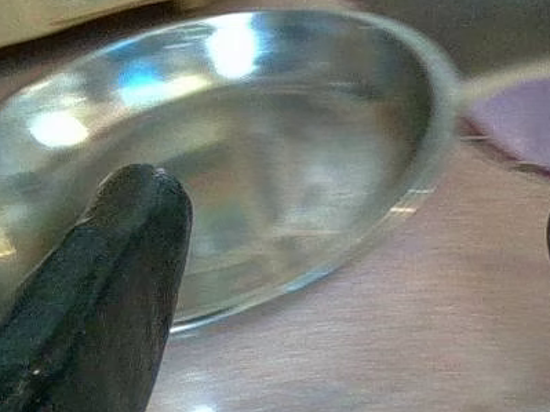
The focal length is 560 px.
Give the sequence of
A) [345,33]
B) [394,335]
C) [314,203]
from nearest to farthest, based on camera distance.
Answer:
[394,335] → [314,203] → [345,33]

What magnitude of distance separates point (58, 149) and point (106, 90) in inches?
1.32

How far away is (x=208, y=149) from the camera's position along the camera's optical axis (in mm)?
237

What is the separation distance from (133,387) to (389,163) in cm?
14.8

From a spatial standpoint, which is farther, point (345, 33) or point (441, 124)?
point (345, 33)

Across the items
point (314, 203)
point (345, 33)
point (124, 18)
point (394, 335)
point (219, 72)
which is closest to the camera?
point (394, 335)

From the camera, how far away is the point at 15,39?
0.31 m

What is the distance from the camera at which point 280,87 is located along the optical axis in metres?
0.25

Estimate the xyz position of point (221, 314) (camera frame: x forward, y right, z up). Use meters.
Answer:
(0.157, -0.015, -0.030)

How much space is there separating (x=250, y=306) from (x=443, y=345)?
0.06 meters

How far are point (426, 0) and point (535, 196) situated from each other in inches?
10.50

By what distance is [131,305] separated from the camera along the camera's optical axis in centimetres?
7.5

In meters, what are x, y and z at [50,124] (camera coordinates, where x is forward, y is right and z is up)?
(0.230, -0.090, 0.033)

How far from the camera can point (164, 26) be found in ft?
0.81

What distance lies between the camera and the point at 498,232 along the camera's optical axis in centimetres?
17.1

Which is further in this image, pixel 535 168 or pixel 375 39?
pixel 375 39

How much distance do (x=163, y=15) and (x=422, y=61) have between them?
0.630ft

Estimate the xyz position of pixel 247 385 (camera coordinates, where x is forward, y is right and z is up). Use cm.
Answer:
(15.1, -0.7, -4.8)

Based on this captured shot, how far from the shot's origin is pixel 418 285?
162 mm

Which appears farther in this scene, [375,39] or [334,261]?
[375,39]

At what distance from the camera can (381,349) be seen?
0.493 feet

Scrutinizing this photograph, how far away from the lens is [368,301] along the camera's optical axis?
163mm

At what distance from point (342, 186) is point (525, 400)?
0.320 feet
